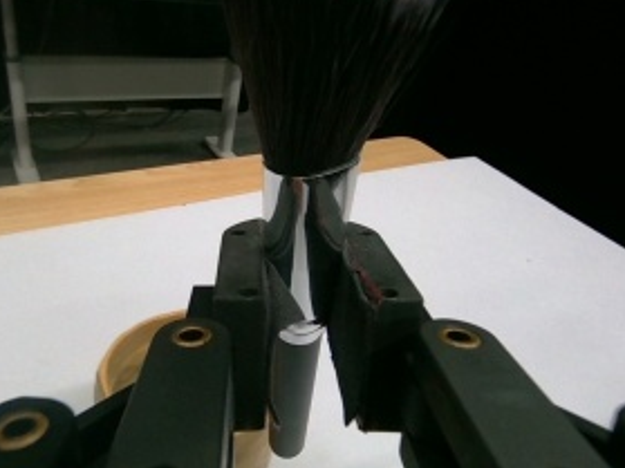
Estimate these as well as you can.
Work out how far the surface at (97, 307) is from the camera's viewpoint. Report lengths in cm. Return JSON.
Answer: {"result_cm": 29.7}
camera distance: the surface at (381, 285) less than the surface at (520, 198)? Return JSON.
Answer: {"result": true}
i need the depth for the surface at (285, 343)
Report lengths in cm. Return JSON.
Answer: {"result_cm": 9.2}
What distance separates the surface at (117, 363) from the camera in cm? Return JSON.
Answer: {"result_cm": 18.7}
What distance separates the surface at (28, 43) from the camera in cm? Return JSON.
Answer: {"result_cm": 136.0}
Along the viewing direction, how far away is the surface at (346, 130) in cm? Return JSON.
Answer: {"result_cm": 7.4}
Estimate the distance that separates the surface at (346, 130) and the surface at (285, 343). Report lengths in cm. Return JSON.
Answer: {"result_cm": 4.2}
